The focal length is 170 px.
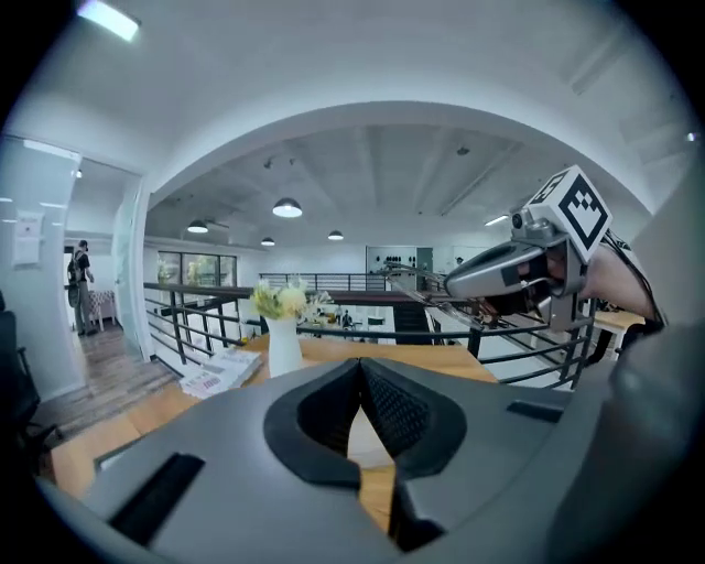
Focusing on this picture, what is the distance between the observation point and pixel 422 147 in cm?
280.2

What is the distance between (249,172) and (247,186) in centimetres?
72.8

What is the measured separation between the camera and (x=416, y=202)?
18.220ft

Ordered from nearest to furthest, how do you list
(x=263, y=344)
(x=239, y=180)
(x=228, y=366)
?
(x=228, y=366) → (x=263, y=344) → (x=239, y=180)

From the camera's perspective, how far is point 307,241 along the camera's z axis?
7.12 m

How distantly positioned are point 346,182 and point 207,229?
408.5 cm

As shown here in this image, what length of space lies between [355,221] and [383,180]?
8.753ft

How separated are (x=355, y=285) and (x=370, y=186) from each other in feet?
13.46

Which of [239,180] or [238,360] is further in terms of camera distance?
[239,180]

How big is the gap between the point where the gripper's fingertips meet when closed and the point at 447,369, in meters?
0.63

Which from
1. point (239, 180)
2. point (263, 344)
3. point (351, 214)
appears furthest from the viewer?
point (351, 214)

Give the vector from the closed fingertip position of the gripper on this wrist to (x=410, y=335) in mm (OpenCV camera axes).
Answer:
(313, 259, 777)

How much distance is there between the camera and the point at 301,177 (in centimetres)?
403.3

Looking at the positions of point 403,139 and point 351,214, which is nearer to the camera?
point 403,139

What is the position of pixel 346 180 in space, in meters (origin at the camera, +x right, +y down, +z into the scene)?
(-0.200, -2.858, 4.322)

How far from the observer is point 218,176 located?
10.023ft

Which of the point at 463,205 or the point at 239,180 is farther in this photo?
the point at 463,205

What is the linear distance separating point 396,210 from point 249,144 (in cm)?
627.6

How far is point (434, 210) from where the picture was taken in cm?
613.5

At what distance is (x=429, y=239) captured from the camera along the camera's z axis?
663.4 centimetres

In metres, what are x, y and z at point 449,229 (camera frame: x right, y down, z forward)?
(4.154, -2.181, 6.426)

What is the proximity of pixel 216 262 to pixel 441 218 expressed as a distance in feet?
32.03

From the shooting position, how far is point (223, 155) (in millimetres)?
1054

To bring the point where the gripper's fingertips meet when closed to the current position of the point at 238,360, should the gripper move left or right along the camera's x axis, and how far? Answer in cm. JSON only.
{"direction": "left", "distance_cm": 42.0}

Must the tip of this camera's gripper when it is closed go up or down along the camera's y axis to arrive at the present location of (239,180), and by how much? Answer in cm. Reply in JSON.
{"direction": "up", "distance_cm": 265.7}

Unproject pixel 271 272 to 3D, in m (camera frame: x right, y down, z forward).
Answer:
(-3.953, -0.366, 7.553)

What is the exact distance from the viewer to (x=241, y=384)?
1.363 ft
